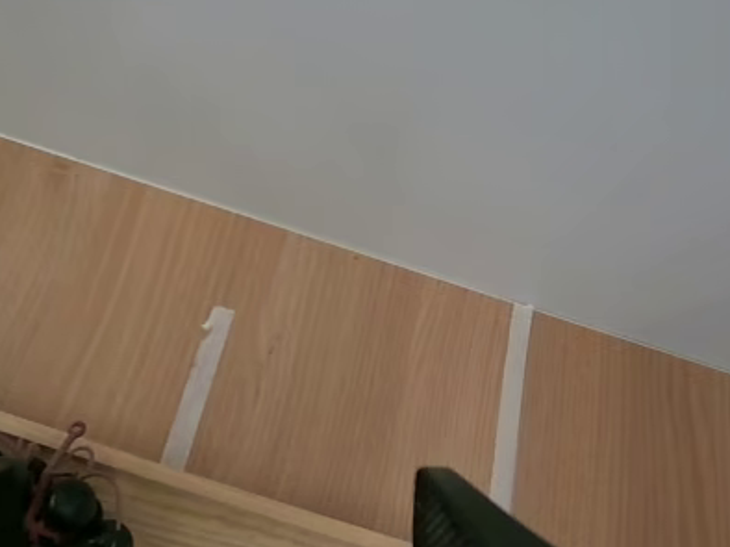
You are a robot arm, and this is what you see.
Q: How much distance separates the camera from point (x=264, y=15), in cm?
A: Approximately 28.1 cm
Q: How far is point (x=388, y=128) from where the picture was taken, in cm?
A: Approximately 32.3 cm
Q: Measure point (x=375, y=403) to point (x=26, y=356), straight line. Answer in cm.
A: Approximately 17.7 cm
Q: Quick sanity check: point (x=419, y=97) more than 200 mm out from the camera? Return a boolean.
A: True
